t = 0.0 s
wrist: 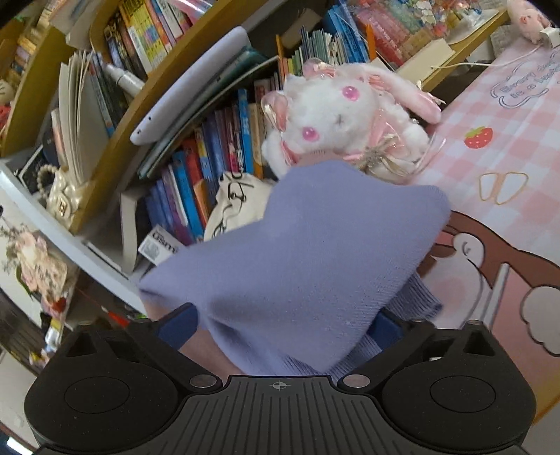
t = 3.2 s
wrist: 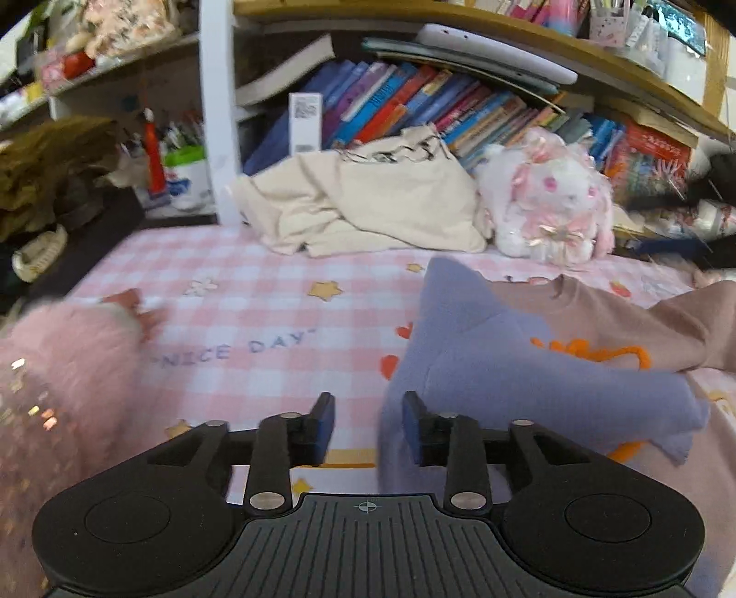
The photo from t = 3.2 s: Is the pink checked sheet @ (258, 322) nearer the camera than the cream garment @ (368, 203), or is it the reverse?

The pink checked sheet

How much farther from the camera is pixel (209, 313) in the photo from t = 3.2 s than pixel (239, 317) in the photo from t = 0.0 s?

6.0 in

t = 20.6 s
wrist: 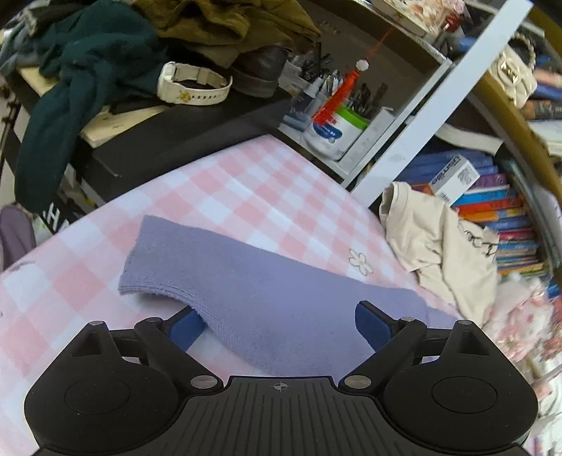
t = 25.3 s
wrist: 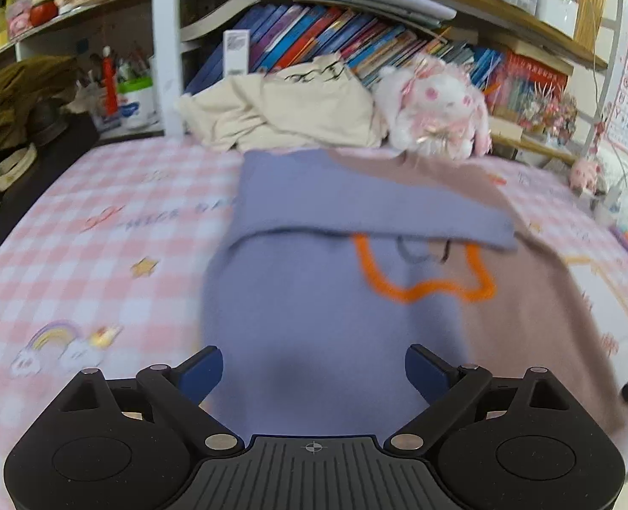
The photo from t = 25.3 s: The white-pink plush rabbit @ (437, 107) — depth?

About 17.1 in

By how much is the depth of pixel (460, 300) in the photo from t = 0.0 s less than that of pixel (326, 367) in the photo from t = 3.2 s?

5.1 in

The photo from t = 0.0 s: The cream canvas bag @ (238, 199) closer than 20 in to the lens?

Yes

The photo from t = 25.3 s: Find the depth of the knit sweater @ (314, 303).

About 9.3 in

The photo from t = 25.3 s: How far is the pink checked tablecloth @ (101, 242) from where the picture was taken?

About 11.1 in

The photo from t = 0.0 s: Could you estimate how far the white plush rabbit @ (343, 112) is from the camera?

About 9.1 in

